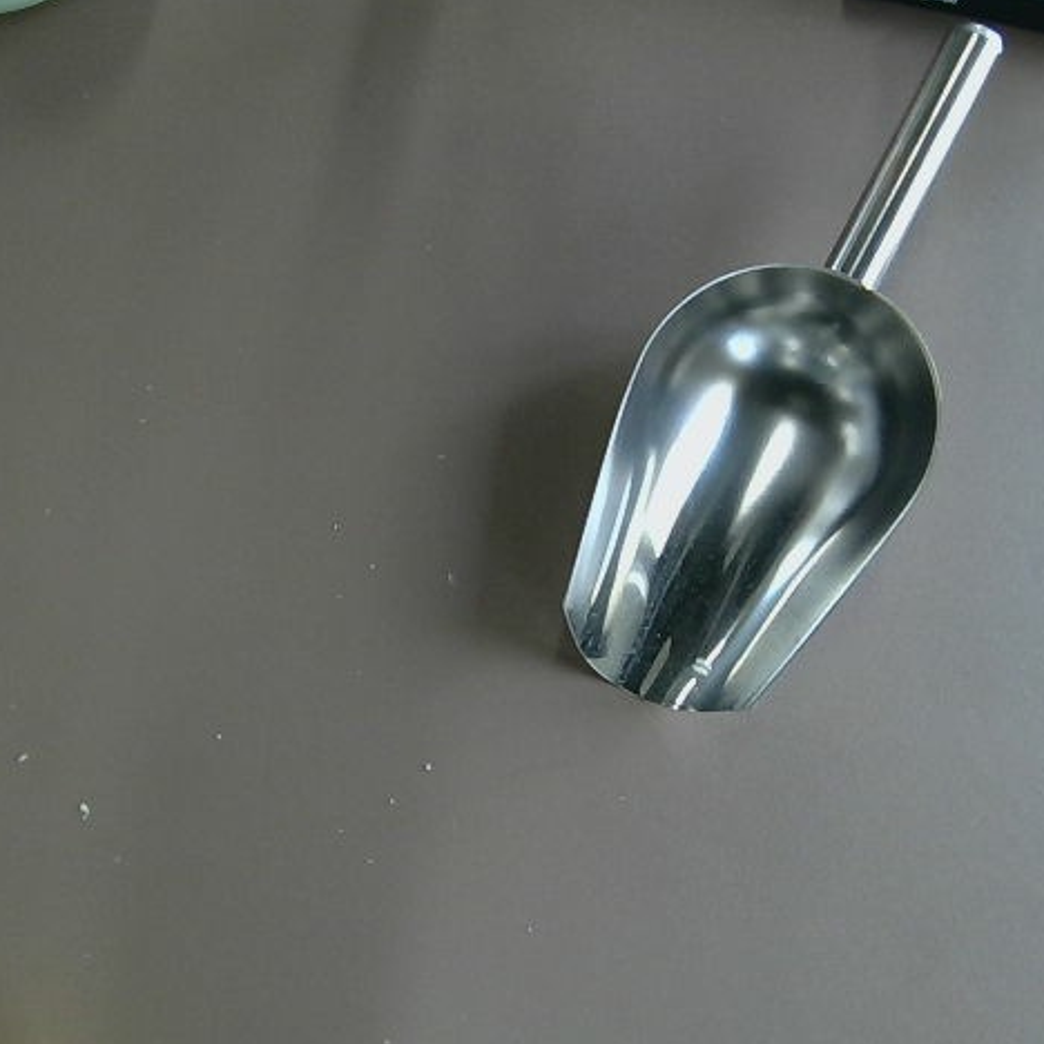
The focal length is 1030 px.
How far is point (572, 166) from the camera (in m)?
0.38
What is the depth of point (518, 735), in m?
0.34
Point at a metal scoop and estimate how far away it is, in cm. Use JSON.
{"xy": [775, 431], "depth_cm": 34.2}
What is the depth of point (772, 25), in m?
0.39
